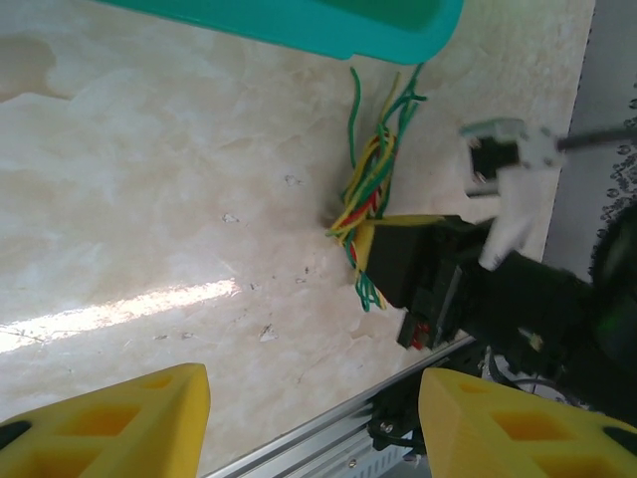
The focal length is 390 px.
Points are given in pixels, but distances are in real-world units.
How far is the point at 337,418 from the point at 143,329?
0.717ft

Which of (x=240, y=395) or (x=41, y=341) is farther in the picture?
(x=240, y=395)

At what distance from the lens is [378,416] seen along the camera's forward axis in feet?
1.318

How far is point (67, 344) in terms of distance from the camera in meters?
0.211

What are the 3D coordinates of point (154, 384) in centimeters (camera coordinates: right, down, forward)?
(-3.2, 2.9, 8.0)

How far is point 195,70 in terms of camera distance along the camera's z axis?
8.44 inches

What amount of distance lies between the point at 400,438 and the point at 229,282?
0.957ft

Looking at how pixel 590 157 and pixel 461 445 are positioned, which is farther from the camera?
pixel 590 157

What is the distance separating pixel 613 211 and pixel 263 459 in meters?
0.568

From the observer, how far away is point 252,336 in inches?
11.23

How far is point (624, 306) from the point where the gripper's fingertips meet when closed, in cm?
12.4

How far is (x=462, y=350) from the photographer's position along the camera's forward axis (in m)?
0.482

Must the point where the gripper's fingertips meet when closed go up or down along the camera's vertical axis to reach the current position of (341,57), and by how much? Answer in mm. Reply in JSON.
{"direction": "up", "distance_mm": 103}

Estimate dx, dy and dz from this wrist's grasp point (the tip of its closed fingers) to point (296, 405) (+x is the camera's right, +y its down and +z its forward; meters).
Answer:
(-0.014, 0.105, 0.239)

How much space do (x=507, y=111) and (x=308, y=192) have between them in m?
0.267

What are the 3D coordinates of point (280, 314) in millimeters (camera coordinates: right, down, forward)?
(-24, 54, 296)

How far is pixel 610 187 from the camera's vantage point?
550 millimetres

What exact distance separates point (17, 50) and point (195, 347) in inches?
7.28

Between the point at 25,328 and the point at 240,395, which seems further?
the point at 240,395

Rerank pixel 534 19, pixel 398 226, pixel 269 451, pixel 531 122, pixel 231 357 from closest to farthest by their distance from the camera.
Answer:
pixel 398 226 < pixel 231 357 < pixel 269 451 < pixel 534 19 < pixel 531 122

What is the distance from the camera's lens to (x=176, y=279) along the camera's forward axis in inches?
9.42

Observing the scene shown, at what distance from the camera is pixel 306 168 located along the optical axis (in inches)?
10.86

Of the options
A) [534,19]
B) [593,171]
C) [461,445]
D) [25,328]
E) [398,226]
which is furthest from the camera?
[593,171]

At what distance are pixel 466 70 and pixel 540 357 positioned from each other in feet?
0.879

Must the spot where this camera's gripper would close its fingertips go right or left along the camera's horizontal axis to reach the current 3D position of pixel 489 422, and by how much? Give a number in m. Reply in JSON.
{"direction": "right", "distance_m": 0.029}

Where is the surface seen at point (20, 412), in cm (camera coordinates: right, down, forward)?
(-15.5, 9.1, 20.6)

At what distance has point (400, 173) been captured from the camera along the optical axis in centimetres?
33.6
